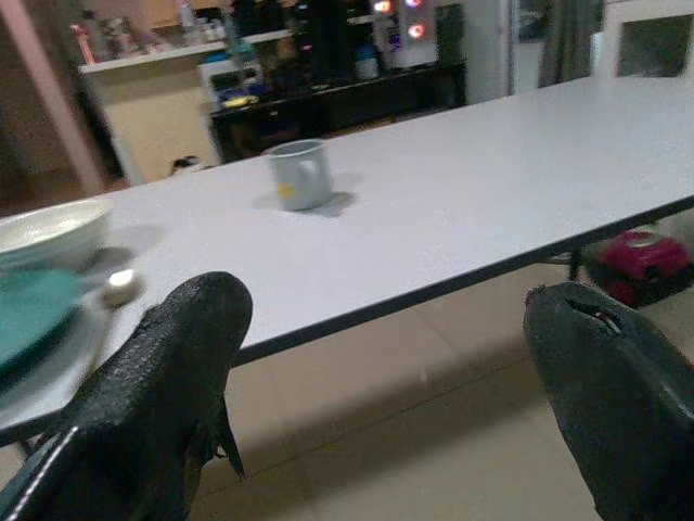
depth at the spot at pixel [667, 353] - 6.5 centimetres
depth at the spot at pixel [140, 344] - 6.8 centimetres
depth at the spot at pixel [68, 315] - 40.8 centimetres
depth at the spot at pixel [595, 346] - 7.5 centimetres
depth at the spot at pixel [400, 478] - 92.6 centimetres
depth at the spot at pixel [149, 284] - 44.6 centimetres
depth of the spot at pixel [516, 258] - 37.6 centimetres
